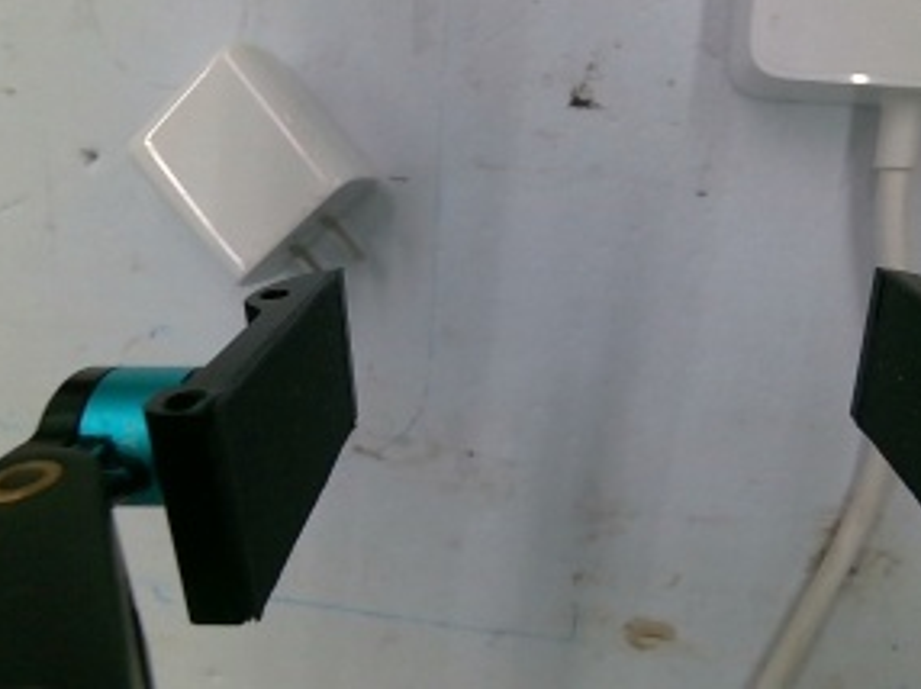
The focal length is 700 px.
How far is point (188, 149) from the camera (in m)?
0.189
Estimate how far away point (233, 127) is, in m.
0.187
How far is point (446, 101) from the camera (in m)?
0.203
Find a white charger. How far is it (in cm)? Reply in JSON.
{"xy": [246, 156], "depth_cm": 18.7}
